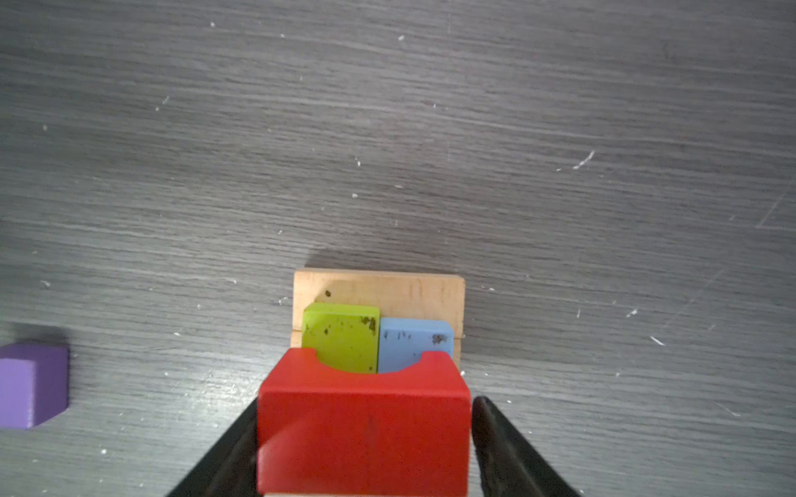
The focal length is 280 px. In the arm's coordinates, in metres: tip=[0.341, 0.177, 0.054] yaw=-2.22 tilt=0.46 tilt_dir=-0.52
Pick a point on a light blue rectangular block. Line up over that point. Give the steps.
Light blue rectangular block: pixel (410, 337)
Spot straight below the gripper: (380, 408)
Error right in the image: about 0.010 m
Error up in the image: about 0.019 m
Image right, in the arm's axes = (cos(yaw), sin(yaw)) = (cos(-2.22), sin(-2.22)) = (-0.605, -0.797)
Image up, in the arm's axes = (-sin(yaw), cos(yaw)) = (0.797, -0.605)
Move = error right * image right + error up * image up = 0.010 * (-0.605, -0.797) + 0.019 * (0.797, -0.605) = (0.009, -0.019) m
Target = tip + move = (0.341, 0.177) + (0.009, -0.019) = (0.350, 0.158) m
Length of the move = sqrt(0.009^2 + (-0.019)^2) = 0.021 m
Lined up already (within 0.02 m)? 0.021 >= 0.02, so no
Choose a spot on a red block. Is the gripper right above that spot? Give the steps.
Red block: pixel (355, 433)
Spot straight below the gripper: (380, 408)
Error right in the image: about -0.006 m
Error up in the image: about 0.003 m
Image right, in the arm's axes = (cos(yaw), sin(yaw)) = (cos(-2.22), sin(-2.22)) = (-0.605, -0.797)
Image up, in the arm's axes = (-sin(yaw), cos(yaw)) = (0.797, -0.605)
Move = error right * image right + error up * image up = -0.006 * (-0.605, -0.797) + 0.003 * (0.797, -0.605) = (0.006, 0.003) m
Target = tip + move = (0.341, 0.177) + (0.006, 0.003) = (0.347, 0.180) m
Length of the move = sqrt(0.006^2 + 0.003^2) = 0.007 m
Lined up (within 0.02 m)? 0.007 < 0.02, so yes
